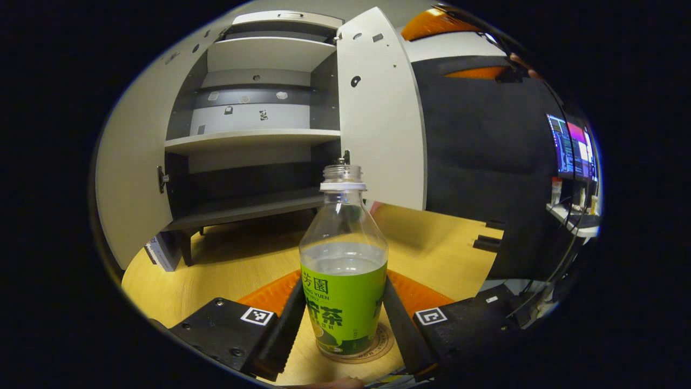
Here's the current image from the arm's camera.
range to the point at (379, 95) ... 30cm
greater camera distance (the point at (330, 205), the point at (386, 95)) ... The point at (386, 95)
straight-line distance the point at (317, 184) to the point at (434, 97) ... 91cm
